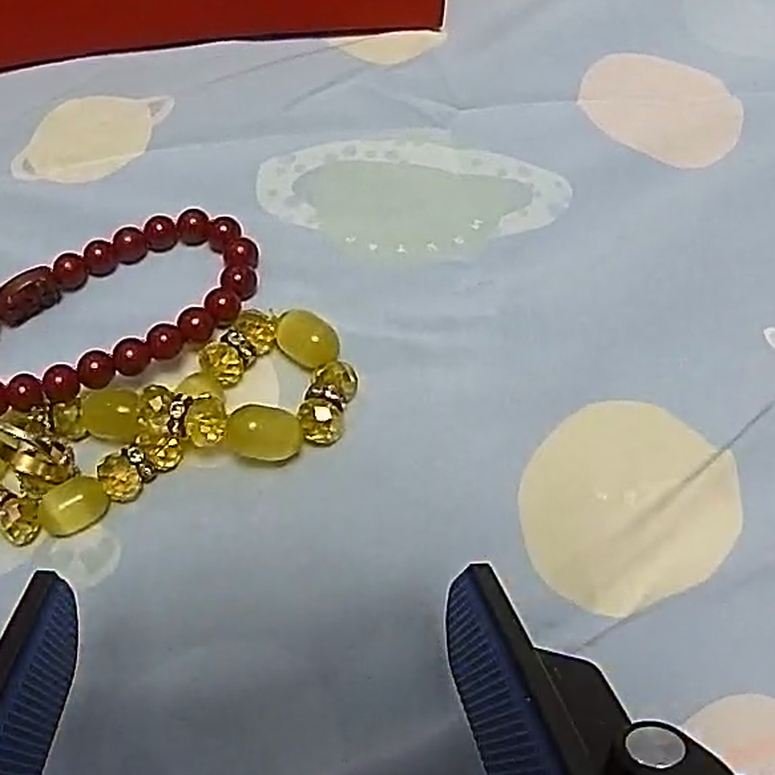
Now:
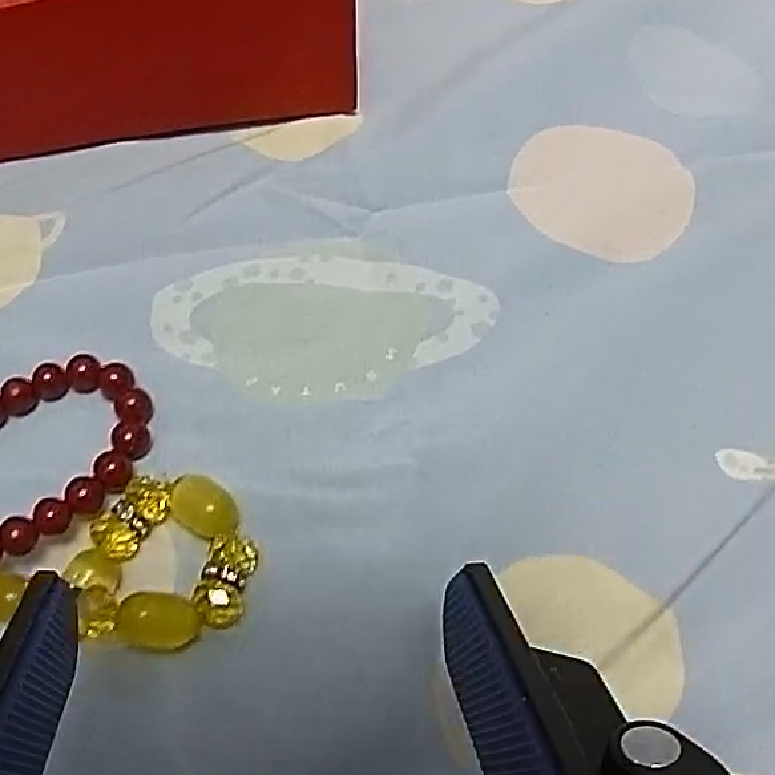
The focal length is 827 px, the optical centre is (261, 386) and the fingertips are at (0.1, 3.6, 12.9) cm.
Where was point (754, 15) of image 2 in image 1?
out of view
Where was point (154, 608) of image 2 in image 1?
[262, 420]
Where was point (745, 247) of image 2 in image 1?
out of view
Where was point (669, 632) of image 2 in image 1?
[726, 471]
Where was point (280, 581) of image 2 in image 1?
[376, 407]
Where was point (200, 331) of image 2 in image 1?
[302, 197]
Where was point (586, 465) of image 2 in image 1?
[649, 329]
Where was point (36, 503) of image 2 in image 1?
[149, 328]
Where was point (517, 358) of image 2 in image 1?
[588, 239]
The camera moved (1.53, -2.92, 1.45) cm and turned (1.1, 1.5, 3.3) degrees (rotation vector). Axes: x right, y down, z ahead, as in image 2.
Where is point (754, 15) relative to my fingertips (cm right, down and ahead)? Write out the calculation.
Same point in image 1: out of view, so can't triangulate
Depth by eye ≈ 21.5 cm
Right of the camera ≈ 16.1 cm
Down from the camera ≈ -12.2 cm
Offset = (right, down, depth) - fingertips = (16.1, -12.2, 21.5) - (0.1, 3.6, 12.9) = (16.0, -15.8, 8.6) cm
Would the fingertips close on that exact spot? no
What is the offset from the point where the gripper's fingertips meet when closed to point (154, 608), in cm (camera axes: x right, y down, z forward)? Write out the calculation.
Same point in image 1: (262, 420)
Lens distortion: small
Without the rotation = (262, 420) rotated by (-1.1, -1.5, -3.3) degrees = (243, 436)
Parallax in y = 436 - 608 = -172 px
Pixels from centre = 436 - 386 = 50 px
Depth = (focal length * move down - pixels from centre * move ahead) / parallax = (827 * (-2.92) - 50 * 1.45) / (-172) = (-2414.84 - 72.5) / (-172) = -2487.34 / (-172) = 14.5 cm
Right of the camera = (x - centre x) * depth / focal length = (154 - 261) * 14.5 / 827 = -1.9 cm
Down from the camera = (y - centre y) * depth / focal length = (608 - 386) * 14.5 / 827 = 3.9 cm
Offset = (right, down, depth) - fingertips = (-1.9, 3.9, 14.5) - (0.1, 3.6, 12.9) = (-2.0, 0.3, 1.6) cm
Would the fingertips close on that exact spot? maybe
